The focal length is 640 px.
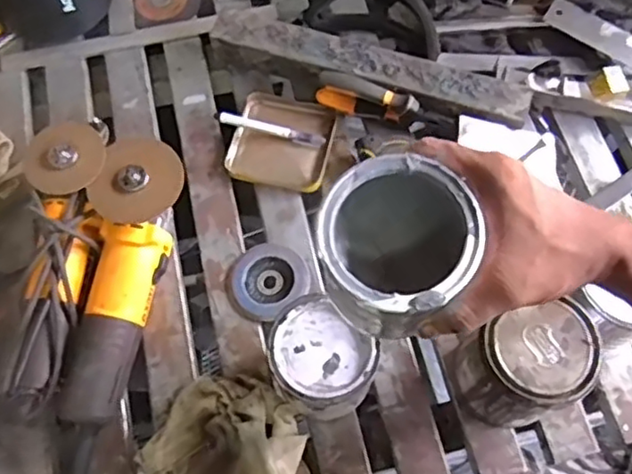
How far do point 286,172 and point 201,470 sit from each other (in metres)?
0.34

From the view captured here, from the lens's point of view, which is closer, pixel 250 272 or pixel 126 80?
pixel 250 272

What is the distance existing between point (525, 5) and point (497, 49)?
0.267 feet

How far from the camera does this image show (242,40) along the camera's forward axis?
0.79m

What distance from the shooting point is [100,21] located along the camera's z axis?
851mm

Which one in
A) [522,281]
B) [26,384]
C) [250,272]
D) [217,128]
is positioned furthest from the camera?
[217,128]

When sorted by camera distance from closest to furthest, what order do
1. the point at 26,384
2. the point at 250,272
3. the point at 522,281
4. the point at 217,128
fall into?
the point at 522,281
the point at 26,384
the point at 250,272
the point at 217,128

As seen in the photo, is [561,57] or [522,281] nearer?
[522,281]

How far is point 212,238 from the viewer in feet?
2.42

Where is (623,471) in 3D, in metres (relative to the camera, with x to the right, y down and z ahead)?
(0.671, 0.512, 1.368)

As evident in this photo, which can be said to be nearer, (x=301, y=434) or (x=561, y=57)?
(x=301, y=434)

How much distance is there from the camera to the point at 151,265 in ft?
2.20

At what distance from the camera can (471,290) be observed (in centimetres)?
39.6

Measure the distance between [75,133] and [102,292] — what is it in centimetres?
17.1

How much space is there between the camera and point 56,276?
647mm

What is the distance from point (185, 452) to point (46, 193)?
0.30 meters

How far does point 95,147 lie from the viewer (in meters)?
0.68

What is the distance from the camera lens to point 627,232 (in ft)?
1.29

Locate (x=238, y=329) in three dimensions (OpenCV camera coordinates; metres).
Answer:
(-0.083, 0.099, 0.691)

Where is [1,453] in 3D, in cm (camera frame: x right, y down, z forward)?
(-31.0, 21.4, 64.4)

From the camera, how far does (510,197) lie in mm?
394

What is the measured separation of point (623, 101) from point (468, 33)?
0.21 metres

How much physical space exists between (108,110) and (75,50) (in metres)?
0.09
